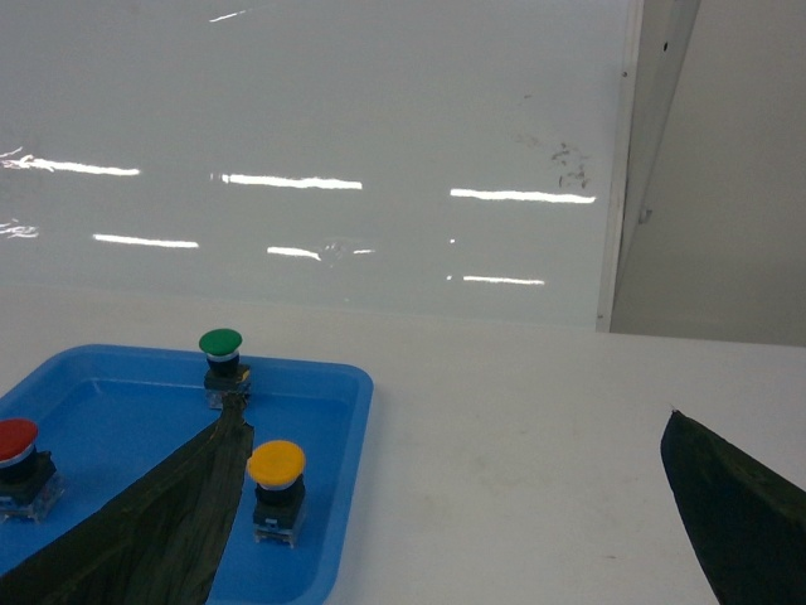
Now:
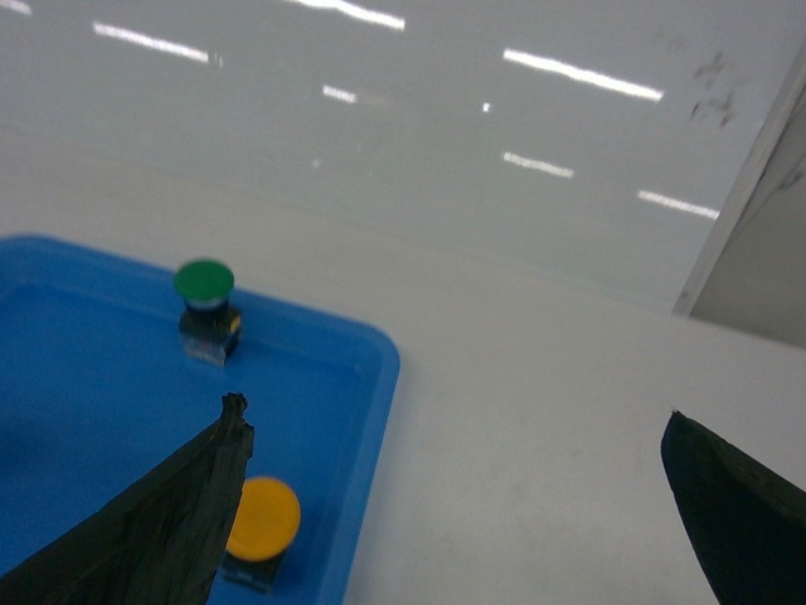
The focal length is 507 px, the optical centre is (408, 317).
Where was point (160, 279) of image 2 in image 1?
[191, 360]
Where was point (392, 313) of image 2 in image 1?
[366, 363]
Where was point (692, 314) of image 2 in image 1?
[610, 331]
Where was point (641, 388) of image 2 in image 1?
[573, 384]
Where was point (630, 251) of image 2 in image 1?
[547, 291]
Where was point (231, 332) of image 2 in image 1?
[242, 380]
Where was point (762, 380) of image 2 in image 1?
[673, 364]
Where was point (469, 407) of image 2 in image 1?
[434, 414]
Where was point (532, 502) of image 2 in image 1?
[491, 467]
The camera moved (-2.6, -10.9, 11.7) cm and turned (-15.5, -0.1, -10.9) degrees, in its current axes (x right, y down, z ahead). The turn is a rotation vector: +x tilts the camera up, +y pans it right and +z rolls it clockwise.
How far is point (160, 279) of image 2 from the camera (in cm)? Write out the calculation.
Same point in image 1: (191, 360)
Lens distortion: small
Without the rotation = (191, 360) rotated by (15.5, 0.1, 10.9) degrees = (196, 179)
Parallax in y = 179 − 279 = -100 px
Pixels from centre = 179 − 317 = -138 px
Depth = (focal length × move down − pixels from centre × move ahead) ÷ parallax = (507 × (-10.9) − (-138) × 11.7) ÷ (-100) = (-5526.3 − (-1614.6)) ÷ (-100) = -3911.7 ÷ (-100) = 39.1 cm
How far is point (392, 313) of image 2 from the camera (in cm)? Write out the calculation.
Same point in image 1: (366, 363)
Lens distortion: small
Without the rotation = (366, 363) rotated by (15.5, 0.1, 10.9) degrees = (371, 217)
Parallax in y = 217 − 313 = -96 px
Pixels from centre = 217 − 317 = -100 px
Depth = (focal length × move down − pixels from centre × move ahead) ÷ parallax = (507 × (-10.9) − (-100) × 11.7) ÷ (-96) = (-5526.3 − (-1170)) ÷ (-96) = -4356.3 ÷ (-96) = 45.4 cm
